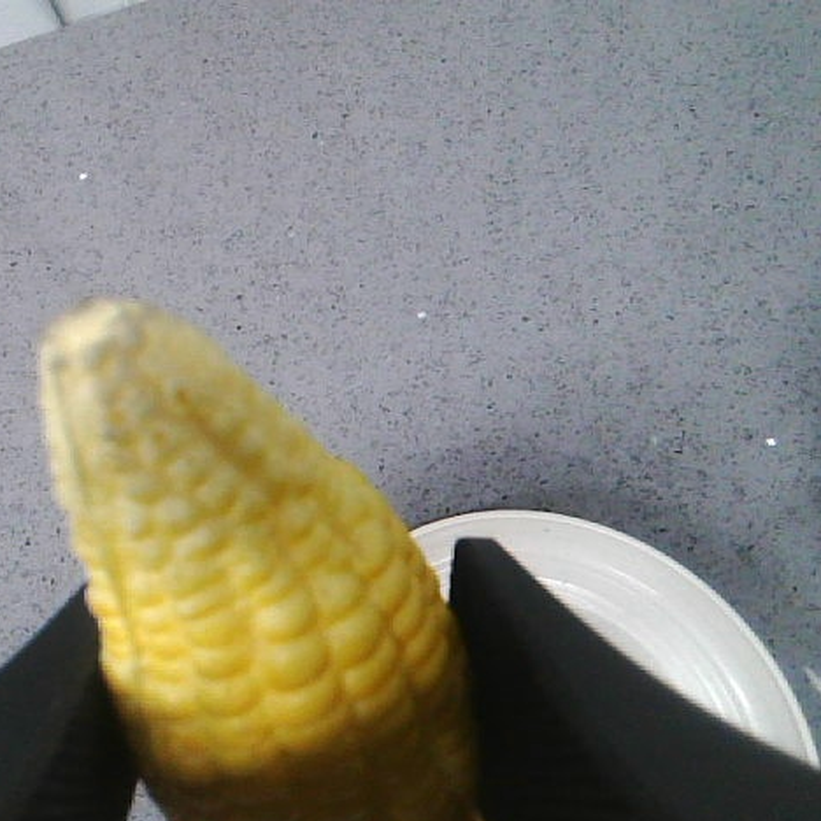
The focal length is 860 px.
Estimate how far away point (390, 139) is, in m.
0.47
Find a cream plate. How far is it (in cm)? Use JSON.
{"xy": [623, 586], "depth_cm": 34.7}
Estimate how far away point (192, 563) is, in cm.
8.4
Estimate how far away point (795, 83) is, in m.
0.44
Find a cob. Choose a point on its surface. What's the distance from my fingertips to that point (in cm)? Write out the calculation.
Where the fingertips would meet: at (298, 599), depth ≈ 12.0 cm
Cob: at (285, 662), depth ≈ 8.8 cm
Forward = object depth - fingertip depth = 8.8 - 12.0 = -3.2 cm
Right of the fingertips ≈ -0.1 cm
Down from the fingertips ≈ -0.2 cm
Total distance = √(forward² + right² + down²) = √((-3.2)² + (-0.1)² + (-0.2)²) = 3.2 cm
